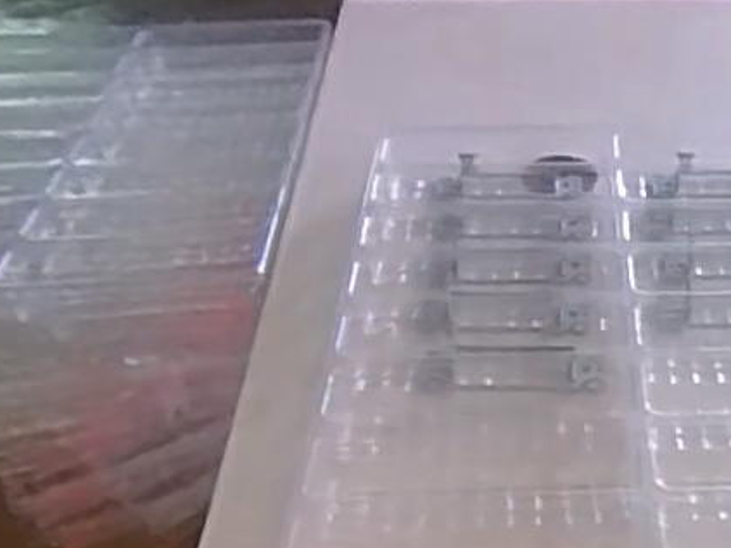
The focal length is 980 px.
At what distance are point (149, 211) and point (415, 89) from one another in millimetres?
320

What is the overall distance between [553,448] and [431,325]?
12.8 cm

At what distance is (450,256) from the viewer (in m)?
0.660

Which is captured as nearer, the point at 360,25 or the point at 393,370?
the point at 393,370

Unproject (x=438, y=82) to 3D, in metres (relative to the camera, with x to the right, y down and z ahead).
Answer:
(0.076, -0.183, 0.993)

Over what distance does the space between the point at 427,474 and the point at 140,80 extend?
1.909 ft

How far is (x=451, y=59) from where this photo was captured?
98.6cm

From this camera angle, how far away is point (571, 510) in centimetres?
46.4

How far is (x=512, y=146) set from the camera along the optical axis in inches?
28.87

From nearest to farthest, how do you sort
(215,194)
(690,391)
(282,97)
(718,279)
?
1. (690,391)
2. (718,279)
3. (215,194)
4. (282,97)

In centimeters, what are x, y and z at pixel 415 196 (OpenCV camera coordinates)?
(4.0, -5.6, 74.1)

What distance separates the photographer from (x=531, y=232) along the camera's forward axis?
66.6cm

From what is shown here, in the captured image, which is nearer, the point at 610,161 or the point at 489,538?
the point at 489,538

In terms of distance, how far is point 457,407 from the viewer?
55.5 cm

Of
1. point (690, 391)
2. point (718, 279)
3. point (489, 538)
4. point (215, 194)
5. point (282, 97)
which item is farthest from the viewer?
point (282, 97)

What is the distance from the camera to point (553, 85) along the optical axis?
93.3 cm

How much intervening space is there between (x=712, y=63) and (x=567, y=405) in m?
0.452

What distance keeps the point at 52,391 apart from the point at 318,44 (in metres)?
0.387

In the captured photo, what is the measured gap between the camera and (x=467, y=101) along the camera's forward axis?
3.207 feet

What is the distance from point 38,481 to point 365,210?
358 millimetres

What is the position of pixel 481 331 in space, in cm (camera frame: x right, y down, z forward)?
(7.0, 3.4, 59.7)

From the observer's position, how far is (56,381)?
2.581 feet
